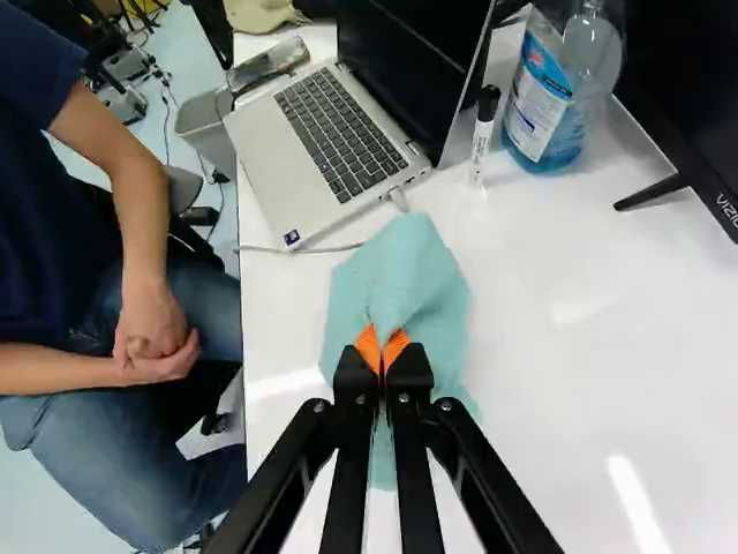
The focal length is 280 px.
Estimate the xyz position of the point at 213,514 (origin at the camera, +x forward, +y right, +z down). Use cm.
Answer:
(55.4, -34.1, 46.5)

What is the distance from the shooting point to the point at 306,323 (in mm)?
310

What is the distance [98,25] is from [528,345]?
344.0 centimetres

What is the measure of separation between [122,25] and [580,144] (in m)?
4.449

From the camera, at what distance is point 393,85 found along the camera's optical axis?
36.5cm

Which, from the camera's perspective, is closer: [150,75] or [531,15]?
[531,15]

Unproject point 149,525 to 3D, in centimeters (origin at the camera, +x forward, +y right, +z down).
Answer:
(44.8, -39.1, 40.3)

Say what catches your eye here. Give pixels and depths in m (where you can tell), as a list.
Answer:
- marker (482, 140): 0.275 m
- clear bottle (592, 57)
- green towel (401, 271): 0.192 m

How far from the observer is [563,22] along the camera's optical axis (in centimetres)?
21.5

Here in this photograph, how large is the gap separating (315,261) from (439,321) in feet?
0.652

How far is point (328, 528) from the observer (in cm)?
8.1

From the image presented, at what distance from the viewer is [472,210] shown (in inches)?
12.91

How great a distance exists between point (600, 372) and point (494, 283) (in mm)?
121

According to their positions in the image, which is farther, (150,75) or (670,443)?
(150,75)

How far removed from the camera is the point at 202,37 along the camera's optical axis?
2.270m

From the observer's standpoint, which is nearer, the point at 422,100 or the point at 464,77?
the point at 464,77

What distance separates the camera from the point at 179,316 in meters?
0.477

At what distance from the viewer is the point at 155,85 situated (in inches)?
84.17
